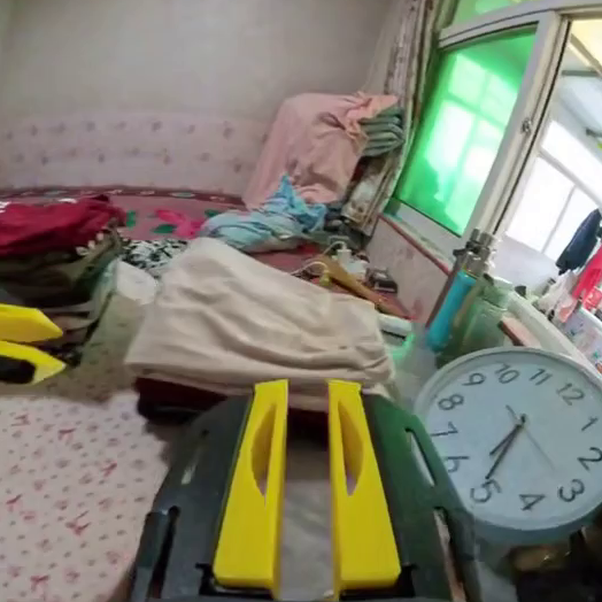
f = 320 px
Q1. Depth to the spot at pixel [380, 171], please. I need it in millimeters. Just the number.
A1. 2308

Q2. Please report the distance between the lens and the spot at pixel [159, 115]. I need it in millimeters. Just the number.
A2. 2963

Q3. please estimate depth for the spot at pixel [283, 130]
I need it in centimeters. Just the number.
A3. 261.3

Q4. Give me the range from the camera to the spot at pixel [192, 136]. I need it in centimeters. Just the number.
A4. 313.4

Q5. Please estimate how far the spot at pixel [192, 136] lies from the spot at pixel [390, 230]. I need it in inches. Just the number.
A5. 91.9

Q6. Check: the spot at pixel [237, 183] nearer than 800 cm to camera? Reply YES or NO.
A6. YES

